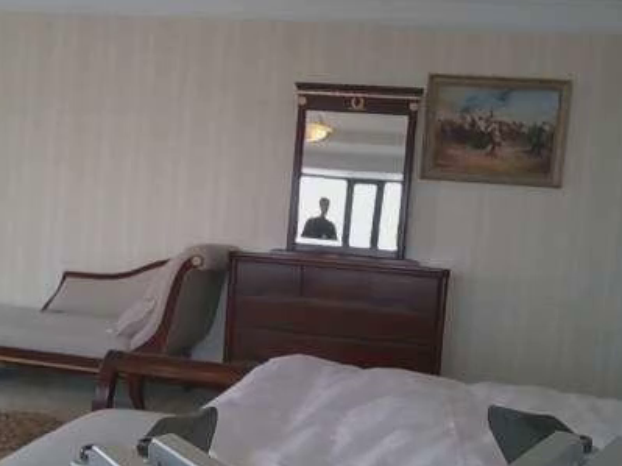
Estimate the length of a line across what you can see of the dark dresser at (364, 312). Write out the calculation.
Real size ≈ 111.5 cm
Endpoints: (228, 305), (443, 317)
Size in the image = √((443 - 228)² + (317 - 305)²) = 215 px
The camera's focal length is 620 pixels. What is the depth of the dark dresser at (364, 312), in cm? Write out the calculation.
Distance from the camera = focal length × real size / size in the image = 620 × 111.5 / 215 = 321.5 cm
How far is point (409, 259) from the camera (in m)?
3.54
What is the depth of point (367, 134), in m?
3.54
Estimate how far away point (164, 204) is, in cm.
374.8
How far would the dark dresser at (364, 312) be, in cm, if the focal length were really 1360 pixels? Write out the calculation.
Distance from the camera = focal length × real size / size in the image = 1360 × 111.5 / 215 = 705.3 cm
